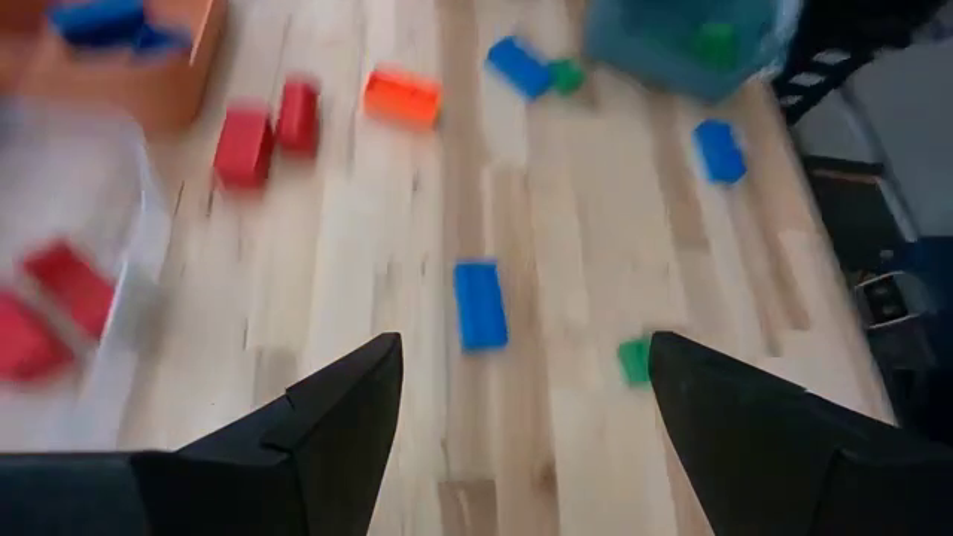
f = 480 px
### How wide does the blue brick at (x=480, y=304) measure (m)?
0.034

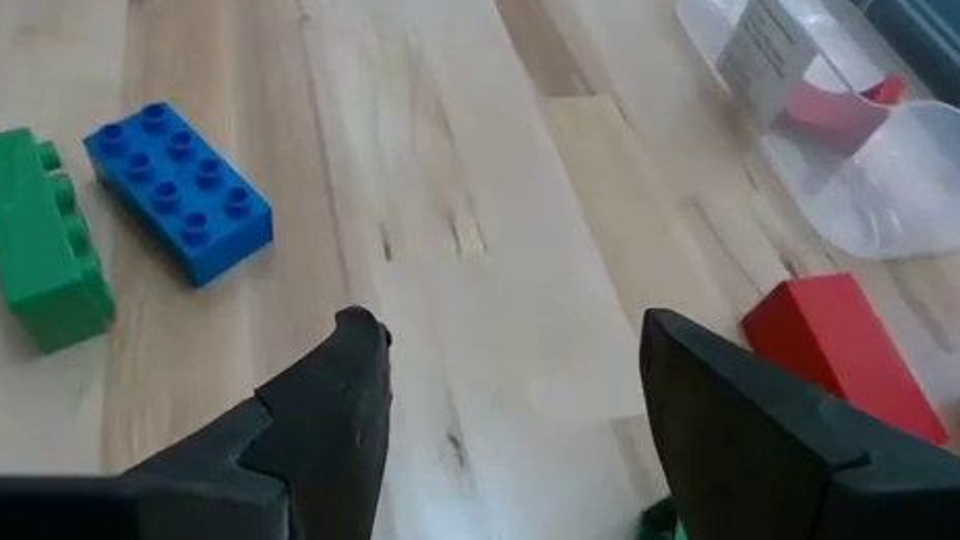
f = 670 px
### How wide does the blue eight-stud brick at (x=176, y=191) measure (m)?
0.034

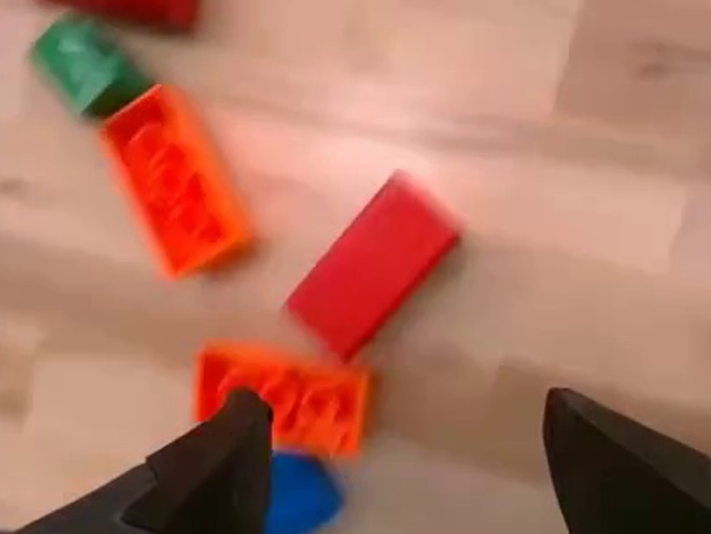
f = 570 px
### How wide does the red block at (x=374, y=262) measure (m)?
0.031

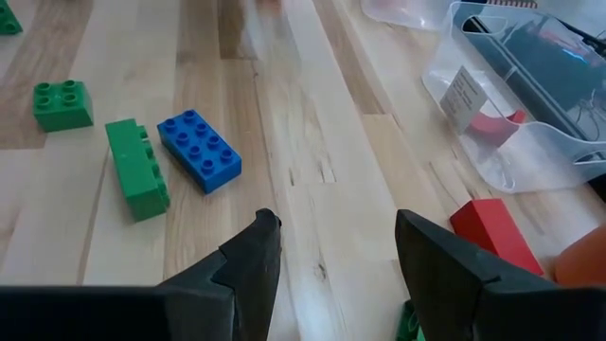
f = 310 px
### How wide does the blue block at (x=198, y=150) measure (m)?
0.034

